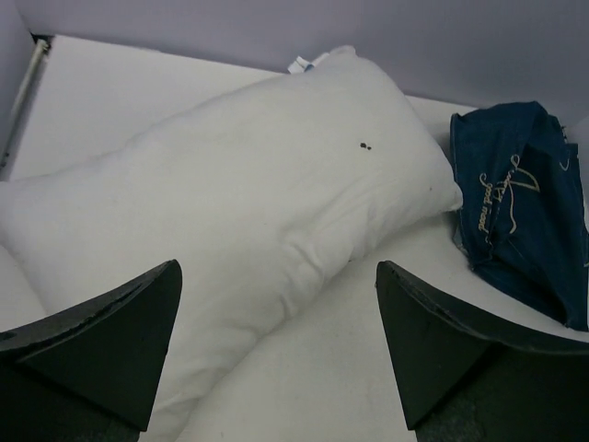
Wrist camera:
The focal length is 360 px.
1. From where the camera stands, is point x=399, y=357 or point x=404, y=187 closer? Reply in plain English.
It's point x=399, y=357.
2. Roughly how far is point x=406, y=63 from point x=18, y=304 in the actual scene? No need to be exact. Reply in plain English.
Straight line: 0.75 metres.
3. Quick one: depth of point x=406, y=63? No need to be exact. Reply in plain English.
0.70 metres, roughly.
